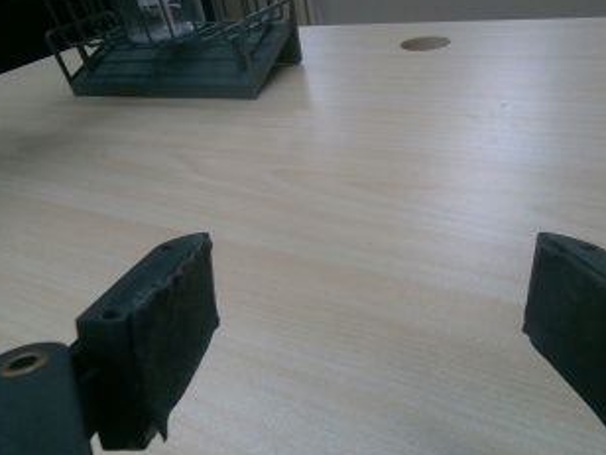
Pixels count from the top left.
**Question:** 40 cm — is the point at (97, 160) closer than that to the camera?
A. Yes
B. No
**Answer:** A.

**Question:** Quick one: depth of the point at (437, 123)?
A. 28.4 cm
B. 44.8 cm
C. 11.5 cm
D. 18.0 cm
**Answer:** A.

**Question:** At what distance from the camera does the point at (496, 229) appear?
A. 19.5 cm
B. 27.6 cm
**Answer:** A.

